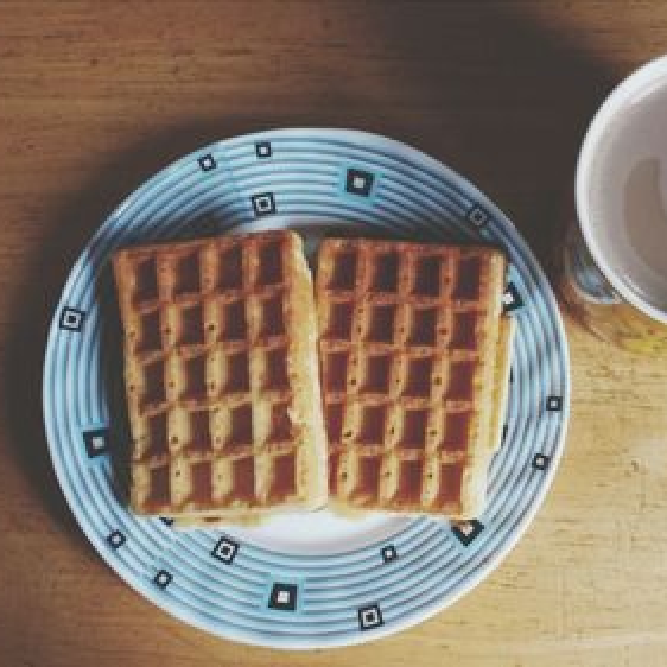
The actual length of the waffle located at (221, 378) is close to 0.10 meters.
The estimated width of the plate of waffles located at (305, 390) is 0.18 meters.
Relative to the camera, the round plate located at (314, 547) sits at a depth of 0.58 meters.
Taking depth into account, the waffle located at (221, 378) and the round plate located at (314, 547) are 0.07 meters apart.
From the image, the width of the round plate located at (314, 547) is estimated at 0.18 meters.
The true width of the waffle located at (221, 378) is 0.07 meters.
